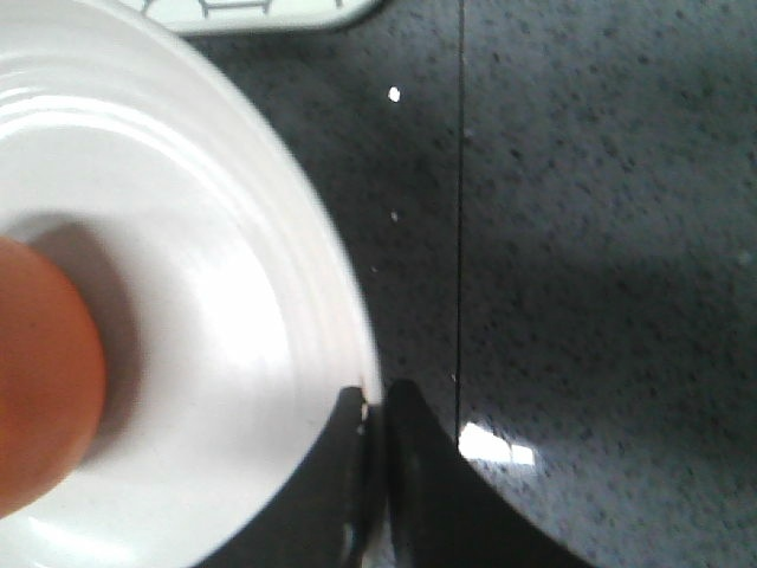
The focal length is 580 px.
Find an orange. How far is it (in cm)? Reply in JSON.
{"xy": [51, 349], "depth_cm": 14.6}
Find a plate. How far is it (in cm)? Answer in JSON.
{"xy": [146, 176], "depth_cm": 15.0}
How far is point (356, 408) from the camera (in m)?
0.10
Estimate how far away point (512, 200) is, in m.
0.21
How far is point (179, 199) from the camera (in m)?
0.15
